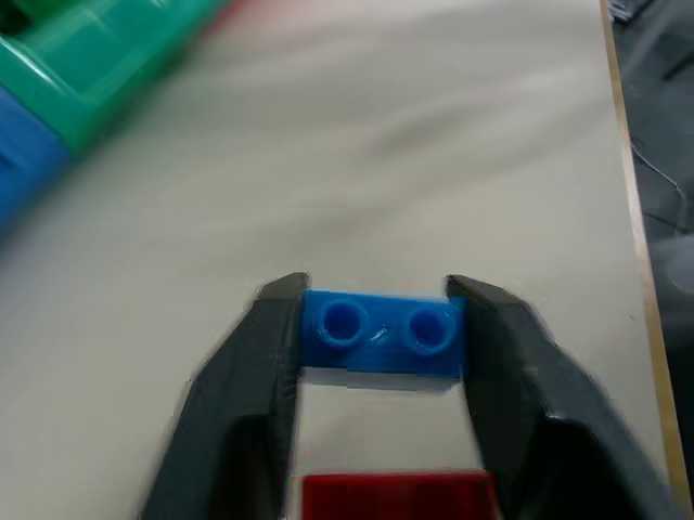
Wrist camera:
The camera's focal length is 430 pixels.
- How much more remote from the camera is pixel column 607, row 126 than pixel column 13, row 138? Give it in inches. Leave out the unit.
= 3.0
- Which has more distance from the camera: pixel column 264, row 355 or pixel column 46, row 133?
= pixel column 46, row 133
- Depth to pixel column 415, row 365, please. Give it in inches. Leave out the unit.
= 3.4
- what is distance of pixel column 460, row 315 to the camera
Give it in inches. Leave out the unit.
= 3.5
